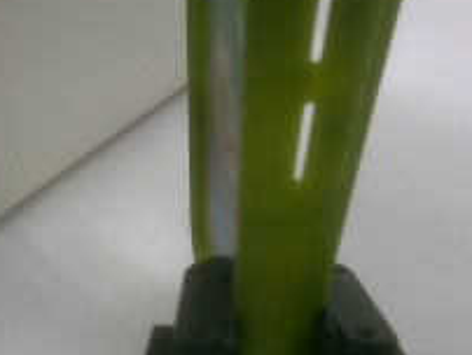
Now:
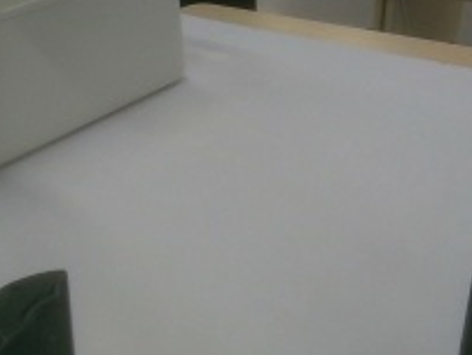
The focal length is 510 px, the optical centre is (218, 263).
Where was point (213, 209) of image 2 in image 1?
[421, 215]
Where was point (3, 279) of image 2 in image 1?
[146, 335]
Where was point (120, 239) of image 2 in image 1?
hidden
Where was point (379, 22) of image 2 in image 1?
out of view
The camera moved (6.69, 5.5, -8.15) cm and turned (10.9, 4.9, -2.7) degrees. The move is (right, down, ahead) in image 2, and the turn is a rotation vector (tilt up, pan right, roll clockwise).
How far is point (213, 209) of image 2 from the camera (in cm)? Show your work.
Same point in image 1: (421, 215)
Lens distortion: small
With the camera's turn undone = (421, 215) rotated by (-10.9, -4.9, 2.7) degrees = (372, 321)
Shift in x = 372 - 213 = 159 px
Pixels from centre = 372 - 218 = 154 px
Depth = (focal length * move right - pixels from centre * move ahead) / shift = (510 * 6.69 - 154 * (-8.15)) / 159 = (3411.9 - (-1255.1)) / 159 = 4667 / 159 = 29.4 cm
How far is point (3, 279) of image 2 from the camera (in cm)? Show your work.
Same point in image 1: (146, 335)
Lens distortion: small
With the camera's turn undone = (146, 335) rotated by (-10.9, -4.9, 2.7) degrees = (90, 435)
Shift in y = 435 - 279 = 156 px
Pixels from centre = 435 - 263 = 172 px
Depth = (focal length * move down - pixels from centre * move ahead) / shift = (510 * 5.5 - 172 * (-8.15)) / 156 = (2805 - (-1401.8)) / 156 = 4206.8 / 156 = 27.0 cm
